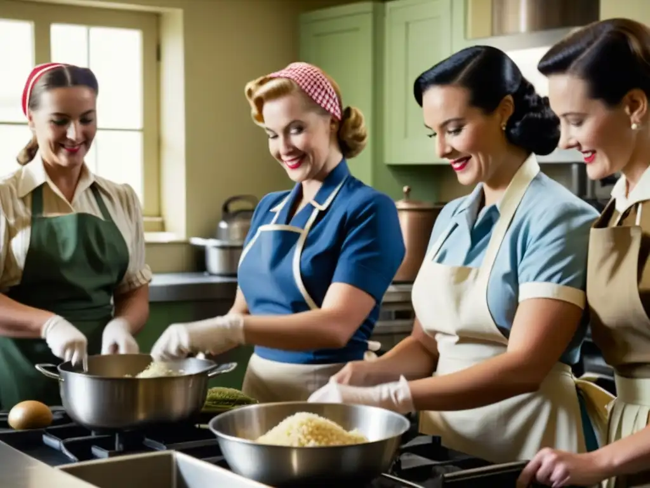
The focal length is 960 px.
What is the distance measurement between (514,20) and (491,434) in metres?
2.15

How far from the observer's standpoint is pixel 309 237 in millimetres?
2178

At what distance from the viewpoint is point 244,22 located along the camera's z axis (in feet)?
14.5

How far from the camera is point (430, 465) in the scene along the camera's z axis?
1468 millimetres

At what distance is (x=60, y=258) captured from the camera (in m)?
2.40

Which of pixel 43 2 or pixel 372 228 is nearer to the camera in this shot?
pixel 372 228

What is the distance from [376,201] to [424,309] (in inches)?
12.5

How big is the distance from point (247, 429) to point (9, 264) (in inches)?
44.3

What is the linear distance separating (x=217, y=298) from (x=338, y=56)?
128 cm

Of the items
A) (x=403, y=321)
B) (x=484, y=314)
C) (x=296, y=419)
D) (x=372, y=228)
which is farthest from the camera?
(x=403, y=321)

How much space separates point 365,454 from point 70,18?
3.36 meters

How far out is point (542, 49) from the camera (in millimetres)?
3430

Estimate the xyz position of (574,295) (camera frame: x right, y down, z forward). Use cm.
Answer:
(42, 9, 162)

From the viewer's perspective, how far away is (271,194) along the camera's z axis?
95.0 inches

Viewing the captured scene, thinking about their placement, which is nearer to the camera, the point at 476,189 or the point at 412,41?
the point at 476,189

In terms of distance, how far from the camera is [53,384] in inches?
94.7

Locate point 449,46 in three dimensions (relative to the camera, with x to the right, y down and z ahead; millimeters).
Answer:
(512, -808, 3928)

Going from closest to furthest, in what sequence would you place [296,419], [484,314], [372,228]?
[296,419] < [484,314] < [372,228]

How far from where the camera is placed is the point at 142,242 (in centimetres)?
258

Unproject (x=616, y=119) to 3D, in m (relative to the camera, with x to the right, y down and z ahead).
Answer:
(0.48, -0.20, 1.58)

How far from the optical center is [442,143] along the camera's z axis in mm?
1841

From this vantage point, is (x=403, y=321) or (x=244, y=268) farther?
(x=403, y=321)

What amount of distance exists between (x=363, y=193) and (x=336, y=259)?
16 centimetres
